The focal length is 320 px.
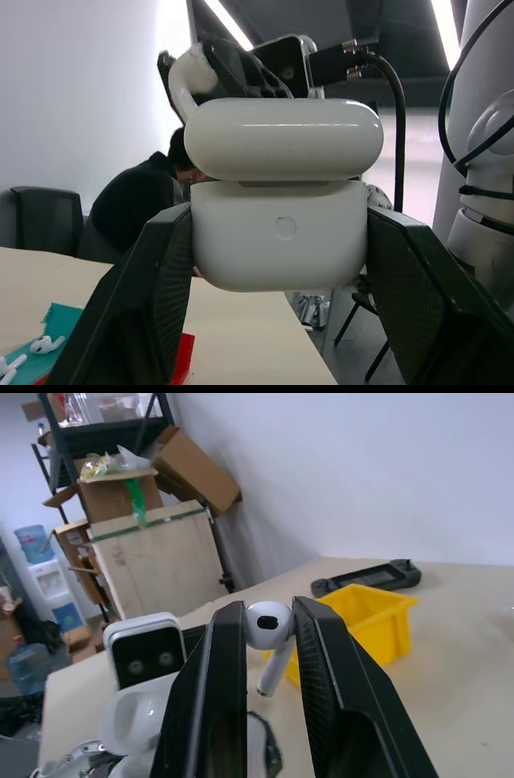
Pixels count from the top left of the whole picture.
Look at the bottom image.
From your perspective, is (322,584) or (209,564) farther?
(209,564)

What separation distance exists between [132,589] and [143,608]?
7.7cm

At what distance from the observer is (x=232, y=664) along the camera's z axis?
65 mm

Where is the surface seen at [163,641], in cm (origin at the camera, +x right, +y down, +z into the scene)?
(-5.3, 3.5, 19.1)

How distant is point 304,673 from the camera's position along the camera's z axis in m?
0.09

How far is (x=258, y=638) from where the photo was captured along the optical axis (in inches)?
3.80

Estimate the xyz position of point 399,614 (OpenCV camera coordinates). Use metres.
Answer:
(0.184, 0.036, 0.392)

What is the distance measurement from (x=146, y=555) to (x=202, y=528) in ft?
0.74

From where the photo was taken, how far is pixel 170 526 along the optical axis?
1.09 meters

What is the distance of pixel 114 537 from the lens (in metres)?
1.01

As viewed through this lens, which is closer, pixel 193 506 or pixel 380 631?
pixel 380 631

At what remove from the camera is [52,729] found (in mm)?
509

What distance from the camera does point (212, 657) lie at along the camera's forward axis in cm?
6.7

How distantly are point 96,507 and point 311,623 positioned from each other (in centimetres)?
109.5

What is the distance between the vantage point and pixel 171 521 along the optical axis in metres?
1.09

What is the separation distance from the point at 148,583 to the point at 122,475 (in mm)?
354

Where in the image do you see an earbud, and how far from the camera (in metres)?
(268,631), 0.096 metres

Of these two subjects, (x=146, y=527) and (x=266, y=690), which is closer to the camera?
(x=266, y=690)
